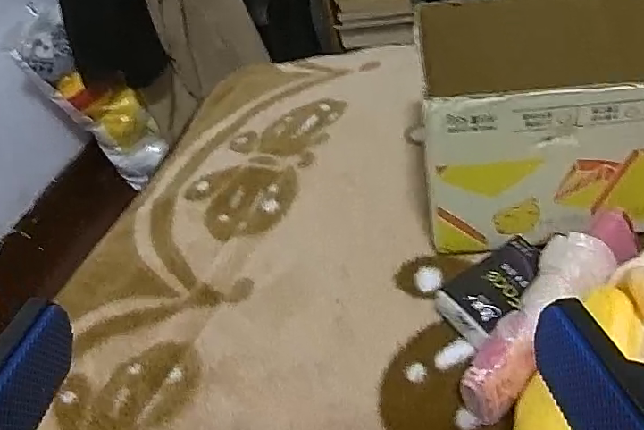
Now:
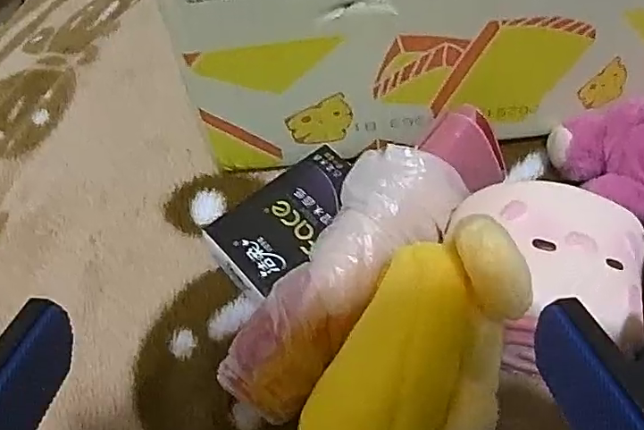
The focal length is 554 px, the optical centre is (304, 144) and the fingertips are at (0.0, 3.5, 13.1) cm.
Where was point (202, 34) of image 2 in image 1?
[452, 154]
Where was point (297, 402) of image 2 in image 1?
[511, 401]
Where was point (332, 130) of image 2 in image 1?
[524, 224]
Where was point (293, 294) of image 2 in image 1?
[515, 326]
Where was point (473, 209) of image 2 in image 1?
[624, 272]
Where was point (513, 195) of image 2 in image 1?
out of view
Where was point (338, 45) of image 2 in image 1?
[539, 165]
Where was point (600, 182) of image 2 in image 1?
out of view
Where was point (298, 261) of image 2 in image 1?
[509, 309]
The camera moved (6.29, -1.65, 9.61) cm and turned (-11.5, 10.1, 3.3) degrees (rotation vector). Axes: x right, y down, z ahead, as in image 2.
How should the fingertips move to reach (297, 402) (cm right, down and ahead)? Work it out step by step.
In image 1: (511, 401)
Lens distortion: too large to triangulate
Estimated depth: about 16.6 cm
Right of the camera: about -0.2 cm
Down from the camera: about 8.4 cm
Offset = (right, down, depth) - fingertips = (-0.2, 8.4, 16.6) - (0.0, 3.5, 13.1) = (-0.2, 4.9, 3.5) cm
Between the fingers? no
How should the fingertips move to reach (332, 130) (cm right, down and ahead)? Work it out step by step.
In image 1: (524, 224)
Lens distortion: too large to triangulate
Estimated depth: about 23.1 cm
Right of the camera = (x - centre x) * depth / focal length = (332 - 304) * 23.1 / 554 = 1.2 cm
Down from the camera = (y - centre y) * depth / focal length = (130 - 144) * 23.1 / 554 = -0.6 cm
Offset = (right, down, depth) - fingertips = (1.2, -0.6, 23.1) - (0.0, 3.5, 13.1) = (1.2, -4.1, 10.0) cm
Between the fingers? no
